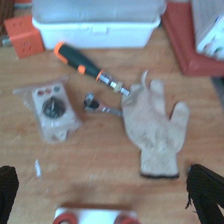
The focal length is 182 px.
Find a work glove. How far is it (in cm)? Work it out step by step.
Position in the image: (156, 124)
Edges: (123, 120), (187, 130)
Size in pixels = sqrt((187 - 123)^2 + (130 - 120)^2) = 65 px
Real size ≈ 12.4 cm
Distance = focal length * real size / size in pixels = 182 * 12.4 / 65 = 34.7 cm
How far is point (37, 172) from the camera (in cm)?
30.0
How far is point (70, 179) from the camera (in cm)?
29.9
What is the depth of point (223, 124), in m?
0.368
